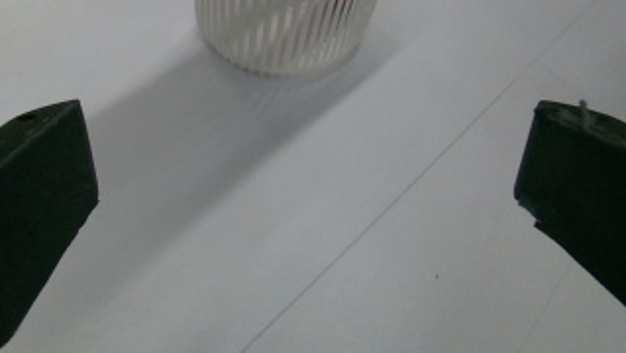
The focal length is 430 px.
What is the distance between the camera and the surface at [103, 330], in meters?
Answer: 0.181m.
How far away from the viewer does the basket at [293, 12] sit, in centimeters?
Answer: 22.8cm.
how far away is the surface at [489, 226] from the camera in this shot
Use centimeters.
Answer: 25.4cm.
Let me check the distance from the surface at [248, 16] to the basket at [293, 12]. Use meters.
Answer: 0.026m.
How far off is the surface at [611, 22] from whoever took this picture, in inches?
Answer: 15.5in.
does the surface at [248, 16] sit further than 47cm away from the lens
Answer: No.
